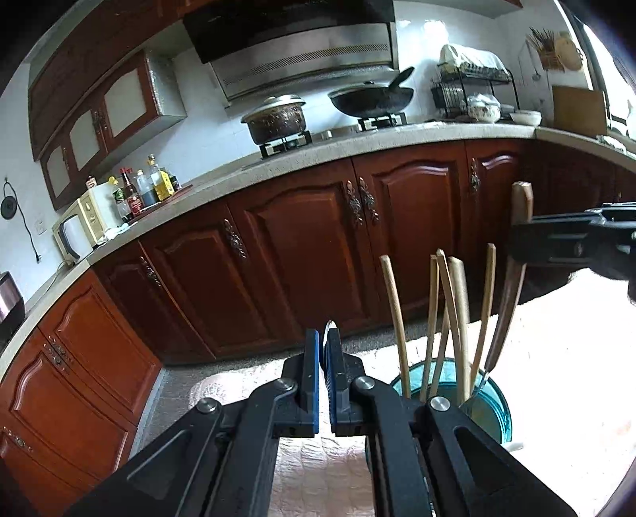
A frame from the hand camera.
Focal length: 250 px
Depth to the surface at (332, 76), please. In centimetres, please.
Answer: 89.9 cm
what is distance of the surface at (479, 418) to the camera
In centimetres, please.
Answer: 14.8 cm
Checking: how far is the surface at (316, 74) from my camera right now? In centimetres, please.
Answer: 88.3 cm
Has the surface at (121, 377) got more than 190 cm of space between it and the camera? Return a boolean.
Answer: False
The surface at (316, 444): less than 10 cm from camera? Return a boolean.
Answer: False
